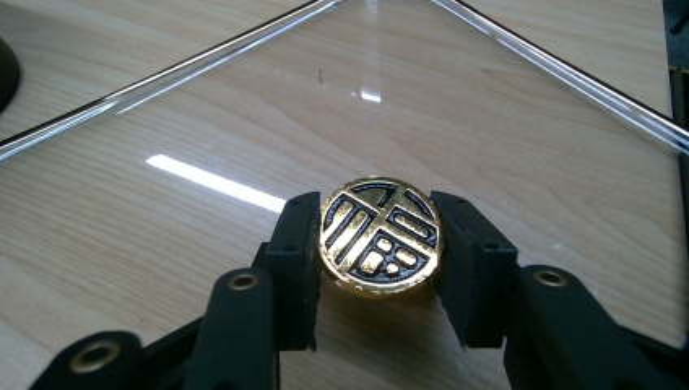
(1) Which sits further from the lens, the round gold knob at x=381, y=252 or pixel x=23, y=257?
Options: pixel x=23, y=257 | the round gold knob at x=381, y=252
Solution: pixel x=23, y=257
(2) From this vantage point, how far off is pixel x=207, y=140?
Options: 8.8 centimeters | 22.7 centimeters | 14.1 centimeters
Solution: 14.1 centimeters
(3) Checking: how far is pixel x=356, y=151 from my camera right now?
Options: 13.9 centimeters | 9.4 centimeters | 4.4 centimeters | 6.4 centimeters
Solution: 13.9 centimeters
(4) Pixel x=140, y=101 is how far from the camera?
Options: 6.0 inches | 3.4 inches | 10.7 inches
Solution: 6.0 inches
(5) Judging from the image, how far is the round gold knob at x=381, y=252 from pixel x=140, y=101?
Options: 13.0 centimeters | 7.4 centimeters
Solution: 13.0 centimeters
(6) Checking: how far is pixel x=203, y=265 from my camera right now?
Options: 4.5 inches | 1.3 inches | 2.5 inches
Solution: 4.5 inches
